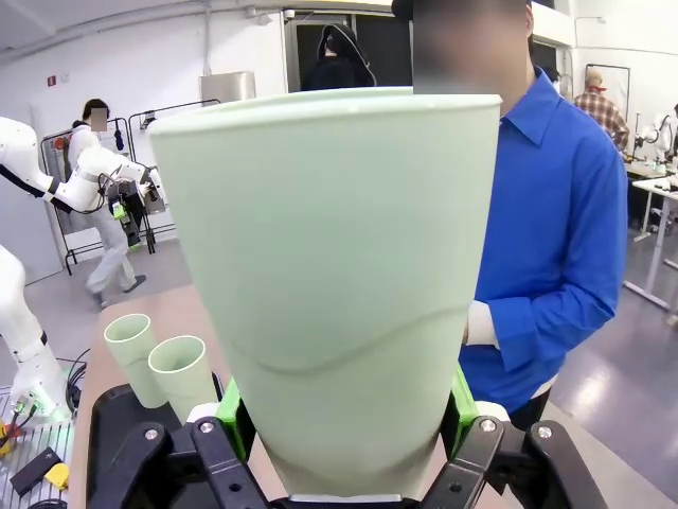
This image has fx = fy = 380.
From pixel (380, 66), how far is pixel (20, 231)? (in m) ~4.60m.
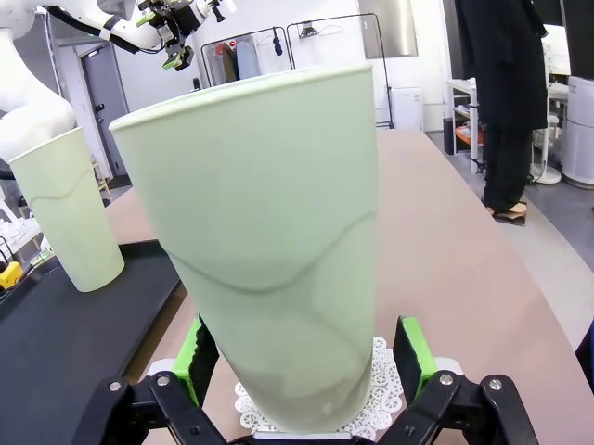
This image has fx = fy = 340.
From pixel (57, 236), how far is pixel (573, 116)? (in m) ~2.86m.
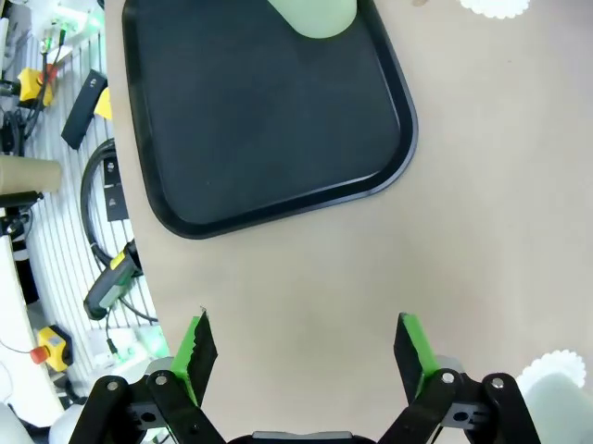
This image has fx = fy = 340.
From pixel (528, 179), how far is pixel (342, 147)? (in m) ~0.16m.
